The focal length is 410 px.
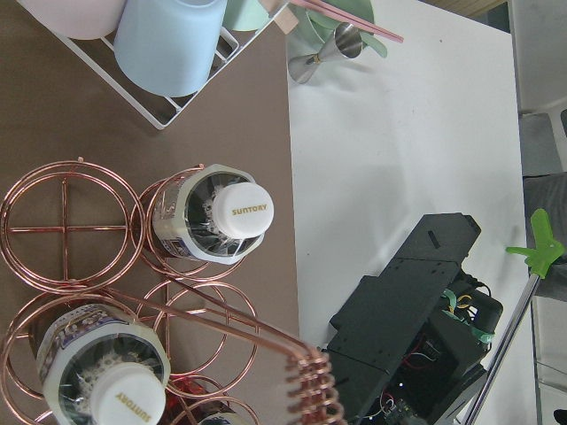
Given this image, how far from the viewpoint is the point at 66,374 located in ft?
0.72

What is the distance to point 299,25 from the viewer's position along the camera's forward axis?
0.58 m

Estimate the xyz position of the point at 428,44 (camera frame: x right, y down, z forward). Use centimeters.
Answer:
(27.8, -32.8, 79.3)

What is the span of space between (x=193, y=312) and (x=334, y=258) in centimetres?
27.8

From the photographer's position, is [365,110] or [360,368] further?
[365,110]

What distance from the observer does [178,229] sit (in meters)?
0.25

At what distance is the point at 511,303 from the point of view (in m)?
0.90

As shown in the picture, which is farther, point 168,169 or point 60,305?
point 168,169

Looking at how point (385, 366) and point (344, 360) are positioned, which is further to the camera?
point (344, 360)

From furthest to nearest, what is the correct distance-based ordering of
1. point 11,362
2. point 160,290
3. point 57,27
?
point 160,290
point 11,362
point 57,27

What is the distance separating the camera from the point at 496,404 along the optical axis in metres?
0.86

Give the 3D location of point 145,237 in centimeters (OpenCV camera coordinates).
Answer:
(-11.7, 1.9, 34.8)

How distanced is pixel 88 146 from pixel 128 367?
0.24 meters

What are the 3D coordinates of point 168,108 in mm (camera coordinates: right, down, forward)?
(-116, -107, 415)

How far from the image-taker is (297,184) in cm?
61.6

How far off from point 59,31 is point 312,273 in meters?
0.44

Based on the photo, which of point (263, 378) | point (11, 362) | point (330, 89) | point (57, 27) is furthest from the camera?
point (330, 89)

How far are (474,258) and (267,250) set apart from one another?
54.4 centimetres

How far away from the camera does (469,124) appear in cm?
85.0

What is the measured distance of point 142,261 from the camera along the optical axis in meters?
0.40

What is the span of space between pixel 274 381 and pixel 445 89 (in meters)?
0.65

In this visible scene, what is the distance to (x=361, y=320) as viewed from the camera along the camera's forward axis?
56.7 cm

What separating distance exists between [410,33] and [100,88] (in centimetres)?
60.0
